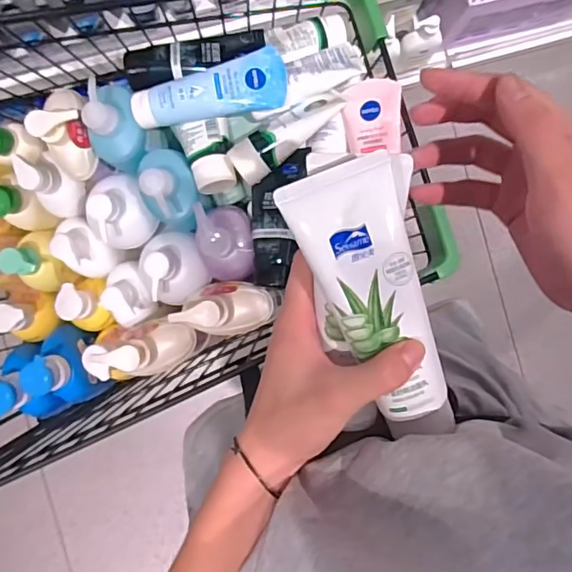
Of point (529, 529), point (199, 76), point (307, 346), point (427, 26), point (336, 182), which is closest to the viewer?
point (529, 529)

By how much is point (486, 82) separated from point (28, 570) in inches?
58.97

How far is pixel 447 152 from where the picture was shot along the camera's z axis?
1.038 ft

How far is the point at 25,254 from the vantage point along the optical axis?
679mm

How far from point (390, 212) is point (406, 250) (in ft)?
0.07

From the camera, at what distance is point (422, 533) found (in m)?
0.25

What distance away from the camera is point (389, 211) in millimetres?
279

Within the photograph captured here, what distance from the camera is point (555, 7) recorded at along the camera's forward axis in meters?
1.10

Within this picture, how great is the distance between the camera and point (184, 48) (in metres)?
0.62

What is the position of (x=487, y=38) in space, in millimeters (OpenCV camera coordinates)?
(439, -537, 1168)

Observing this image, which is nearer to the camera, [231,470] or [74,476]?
[231,470]

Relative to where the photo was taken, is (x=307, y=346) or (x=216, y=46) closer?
(x=307, y=346)

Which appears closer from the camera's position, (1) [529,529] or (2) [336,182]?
(1) [529,529]

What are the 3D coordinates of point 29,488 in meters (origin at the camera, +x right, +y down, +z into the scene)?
(-0.616, 0.487, 1.290)

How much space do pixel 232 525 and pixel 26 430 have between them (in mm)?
541

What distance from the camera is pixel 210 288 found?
627 mm

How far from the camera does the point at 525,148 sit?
25.4cm

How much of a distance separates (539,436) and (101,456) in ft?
3.91

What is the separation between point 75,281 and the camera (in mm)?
735

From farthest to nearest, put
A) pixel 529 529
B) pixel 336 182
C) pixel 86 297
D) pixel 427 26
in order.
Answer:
pixel 427 26
pixel 86 297
pixel 336 182
pixel 529 529

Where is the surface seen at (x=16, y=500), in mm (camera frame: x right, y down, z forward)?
(-650, 516, 1294)

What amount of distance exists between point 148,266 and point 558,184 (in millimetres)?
466

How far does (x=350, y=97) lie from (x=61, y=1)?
1.510 feet
